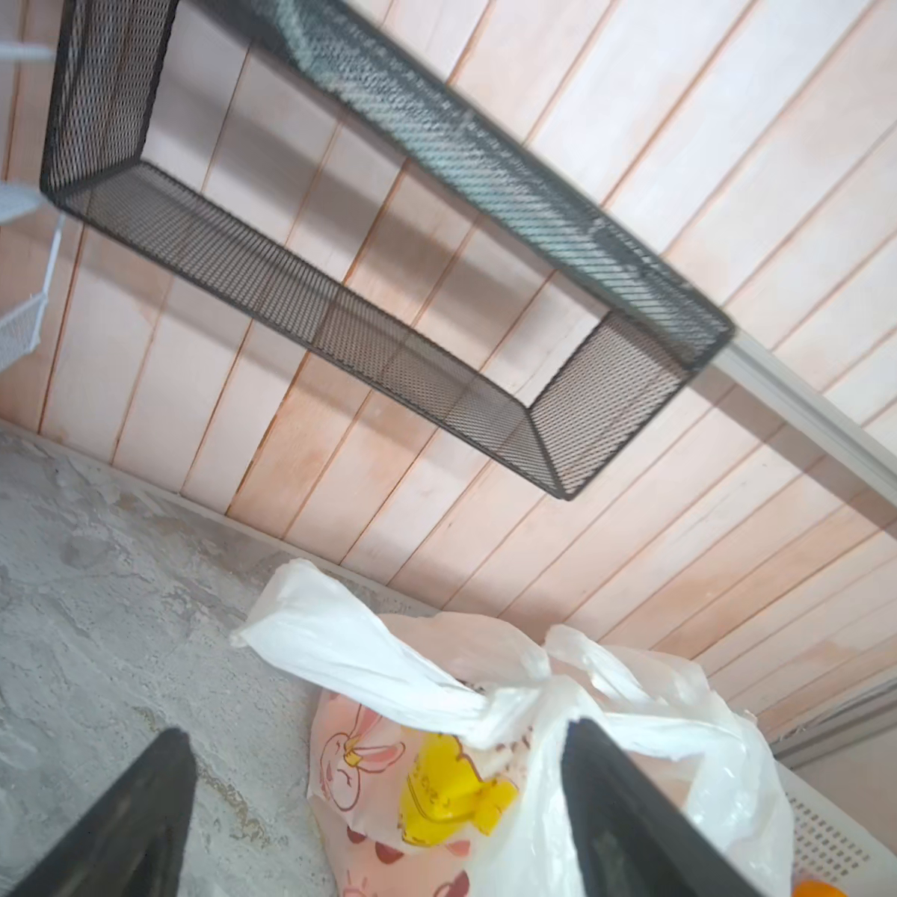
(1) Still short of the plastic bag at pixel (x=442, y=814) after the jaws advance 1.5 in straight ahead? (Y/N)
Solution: Y.
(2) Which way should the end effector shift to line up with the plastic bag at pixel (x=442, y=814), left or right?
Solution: Looks like right.
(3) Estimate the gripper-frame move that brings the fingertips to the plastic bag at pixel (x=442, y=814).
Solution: Move the gripper 1.3 in to the right, 7.5 in down and 3.8 in forward.
